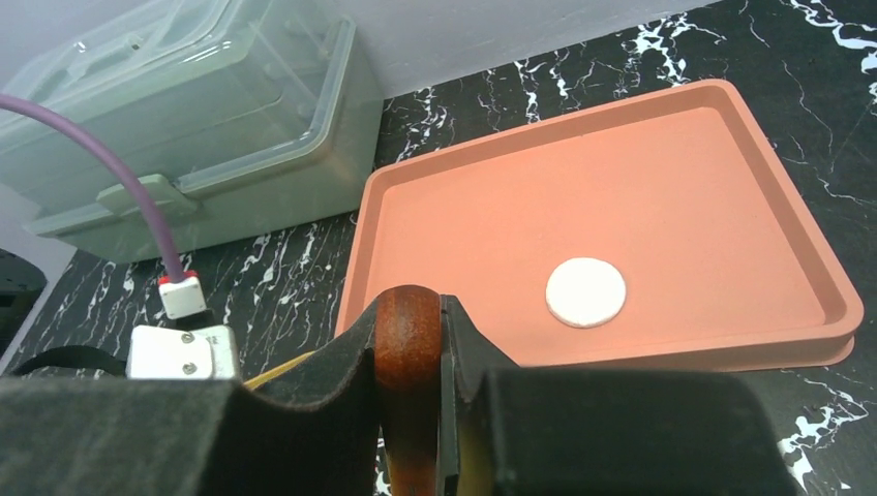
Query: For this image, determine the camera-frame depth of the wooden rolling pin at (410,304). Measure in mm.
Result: Maybe 97 millimeters.
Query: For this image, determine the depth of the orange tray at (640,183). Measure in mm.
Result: Maybe 362 millimeters.
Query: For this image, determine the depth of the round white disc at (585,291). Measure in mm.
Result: Maybe 325 millimeters.
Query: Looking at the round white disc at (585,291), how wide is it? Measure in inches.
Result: roughly 2.2 inches
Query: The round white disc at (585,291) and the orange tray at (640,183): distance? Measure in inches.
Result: Close to 4.3 inches.
